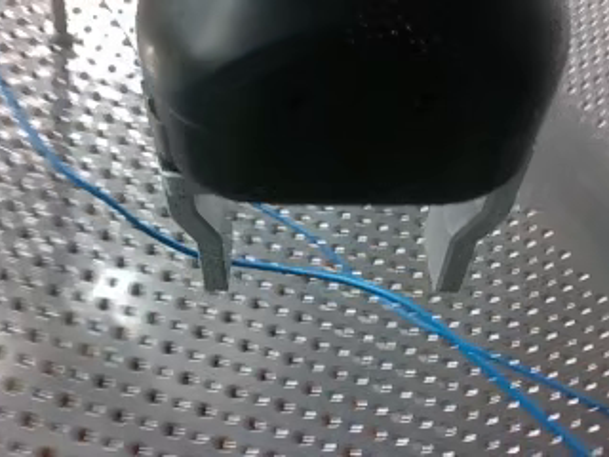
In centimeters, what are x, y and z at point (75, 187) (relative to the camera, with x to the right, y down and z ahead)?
(-14.5, -2.6, 36.3)

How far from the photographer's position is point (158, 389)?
1.037 feet

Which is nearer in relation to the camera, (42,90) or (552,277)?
(42,90)

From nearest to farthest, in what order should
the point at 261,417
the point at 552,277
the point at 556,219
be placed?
the point at 261,417 < the point at 552,277 < the point at 556,219

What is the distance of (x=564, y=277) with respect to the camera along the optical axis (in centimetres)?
42.8

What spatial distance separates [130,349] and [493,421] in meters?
0.224

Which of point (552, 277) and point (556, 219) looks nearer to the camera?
point (552, 277)

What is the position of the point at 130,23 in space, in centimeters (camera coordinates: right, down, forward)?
(-13.2, -15.5, 44.2)

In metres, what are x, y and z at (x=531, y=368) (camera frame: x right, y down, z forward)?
(0.149, 0.092, 0.383)

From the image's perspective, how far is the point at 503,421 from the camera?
0.359m

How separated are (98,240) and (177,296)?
0.060 metres

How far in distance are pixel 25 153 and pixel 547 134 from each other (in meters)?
0.406

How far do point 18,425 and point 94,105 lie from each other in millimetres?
213

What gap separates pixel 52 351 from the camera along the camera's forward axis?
31.2cm

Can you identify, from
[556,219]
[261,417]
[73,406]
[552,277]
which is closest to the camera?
[73,406]

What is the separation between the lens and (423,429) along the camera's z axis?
344 millimetres

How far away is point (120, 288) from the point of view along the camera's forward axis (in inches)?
13.33

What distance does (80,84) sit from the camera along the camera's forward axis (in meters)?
0.402

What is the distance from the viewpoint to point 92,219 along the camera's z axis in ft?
1.165

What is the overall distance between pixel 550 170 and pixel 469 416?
0.739ft

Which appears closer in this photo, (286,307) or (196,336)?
(196,336)

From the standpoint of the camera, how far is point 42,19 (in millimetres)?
421

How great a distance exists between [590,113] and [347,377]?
35.1cm
